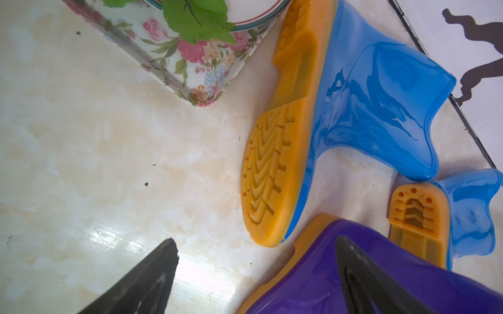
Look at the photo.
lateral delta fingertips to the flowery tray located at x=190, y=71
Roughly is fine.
left 6cm
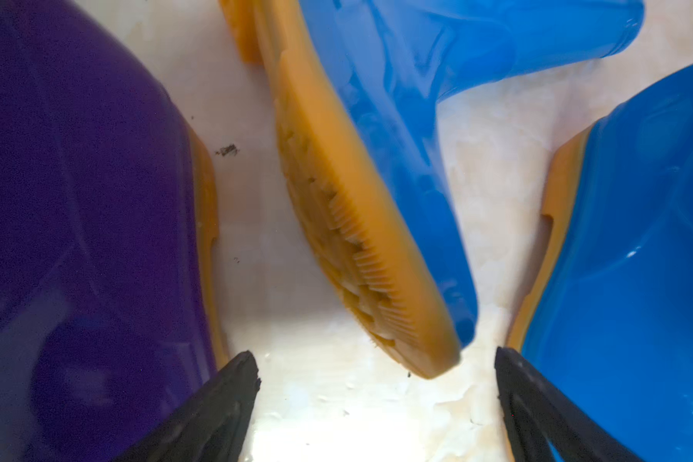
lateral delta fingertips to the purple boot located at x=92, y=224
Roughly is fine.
left 8cm
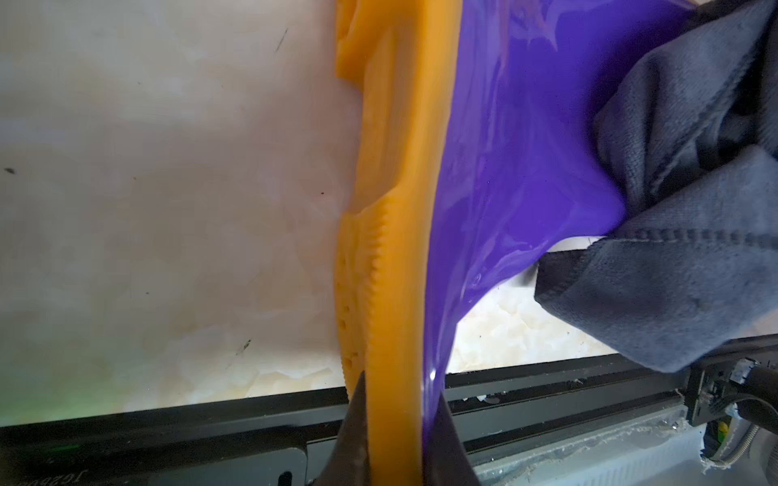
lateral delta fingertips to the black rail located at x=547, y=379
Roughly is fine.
right 12cm
